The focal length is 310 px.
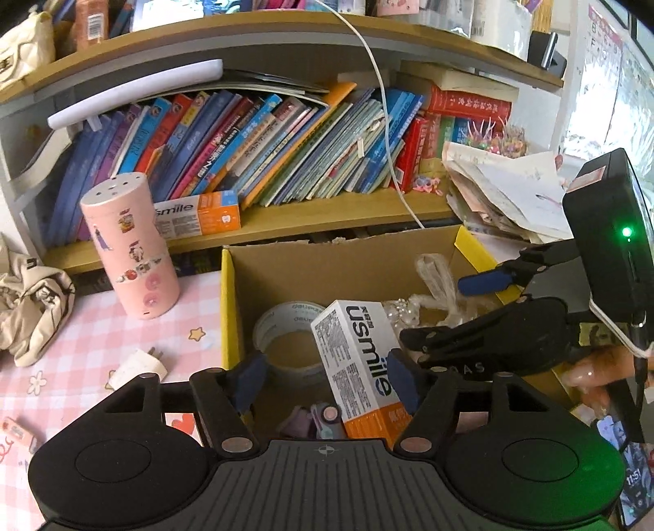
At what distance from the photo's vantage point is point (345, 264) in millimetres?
288

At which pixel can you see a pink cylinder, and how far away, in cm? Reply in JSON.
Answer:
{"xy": [131, 245], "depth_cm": 26.8}

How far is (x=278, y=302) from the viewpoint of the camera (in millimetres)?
297

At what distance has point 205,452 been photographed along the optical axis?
57mm

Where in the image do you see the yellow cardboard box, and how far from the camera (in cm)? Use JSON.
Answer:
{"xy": [226, 311], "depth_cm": 19.6}

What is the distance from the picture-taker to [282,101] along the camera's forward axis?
37.0 cm

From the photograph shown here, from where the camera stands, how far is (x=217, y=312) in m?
0.348

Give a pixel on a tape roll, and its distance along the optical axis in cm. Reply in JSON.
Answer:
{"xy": [282, 327], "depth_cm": 31.3}

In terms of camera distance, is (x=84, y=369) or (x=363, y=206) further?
(x=363, y=206)

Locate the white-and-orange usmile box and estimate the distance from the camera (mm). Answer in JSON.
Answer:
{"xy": [360, 368], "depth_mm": 211}

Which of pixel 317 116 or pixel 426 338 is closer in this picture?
pixel 426 338

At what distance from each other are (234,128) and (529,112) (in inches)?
21.84

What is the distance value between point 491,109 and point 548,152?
142 mm

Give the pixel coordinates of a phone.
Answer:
(634, 486)

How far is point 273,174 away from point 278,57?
0.658 ft

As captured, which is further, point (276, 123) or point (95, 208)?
point (276, 123)

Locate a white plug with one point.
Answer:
[137, 368]

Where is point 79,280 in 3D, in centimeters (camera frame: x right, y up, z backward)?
(-39.7, 0.3, -36.8)

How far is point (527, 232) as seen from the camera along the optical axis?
306mm

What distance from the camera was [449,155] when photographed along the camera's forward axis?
0.474 meters

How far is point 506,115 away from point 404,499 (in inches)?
26.10

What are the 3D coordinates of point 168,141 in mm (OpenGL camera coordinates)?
(-223, 198, -351)

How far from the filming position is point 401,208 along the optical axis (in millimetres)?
480
